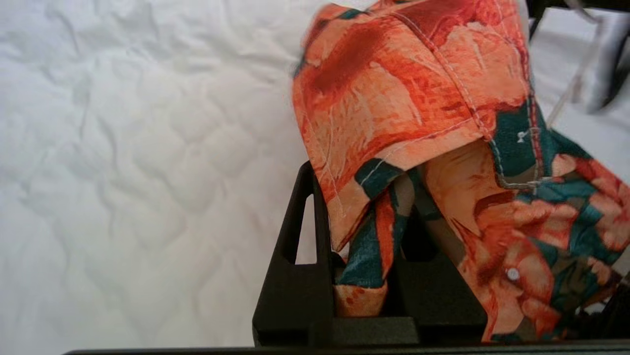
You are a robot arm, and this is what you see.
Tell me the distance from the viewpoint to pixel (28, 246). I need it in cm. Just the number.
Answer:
38.5
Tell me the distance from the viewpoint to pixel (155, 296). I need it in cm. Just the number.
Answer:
36.5
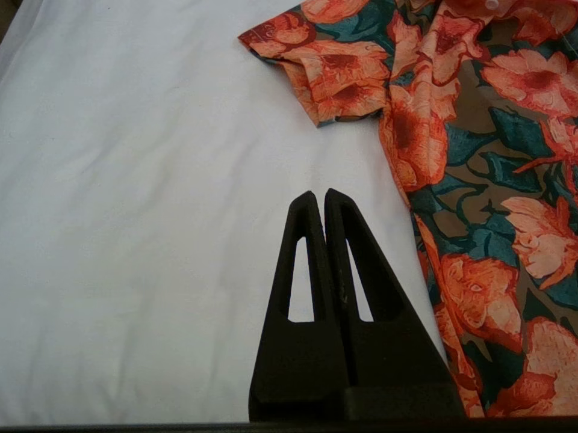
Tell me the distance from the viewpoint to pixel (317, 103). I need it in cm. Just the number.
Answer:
36.4
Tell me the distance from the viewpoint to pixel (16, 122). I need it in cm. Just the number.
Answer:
39.8
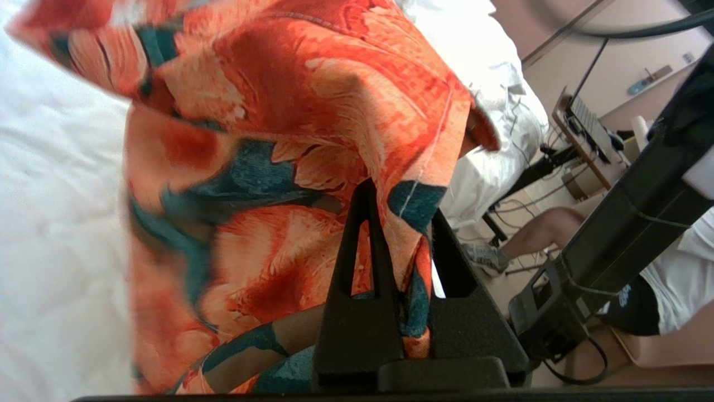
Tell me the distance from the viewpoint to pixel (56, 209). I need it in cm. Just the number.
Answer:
35.5
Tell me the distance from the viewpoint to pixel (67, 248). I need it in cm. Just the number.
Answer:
34.9
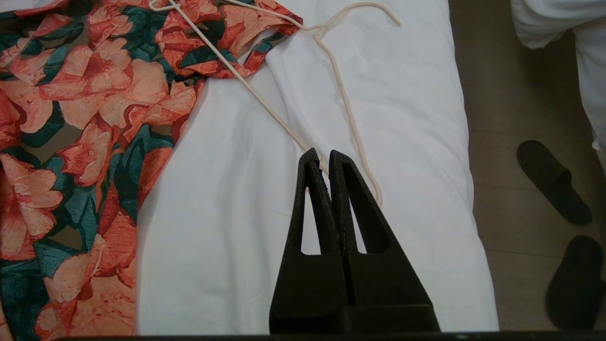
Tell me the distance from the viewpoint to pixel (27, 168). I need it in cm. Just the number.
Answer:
28.2
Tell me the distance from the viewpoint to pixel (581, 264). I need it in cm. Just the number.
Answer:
87.6
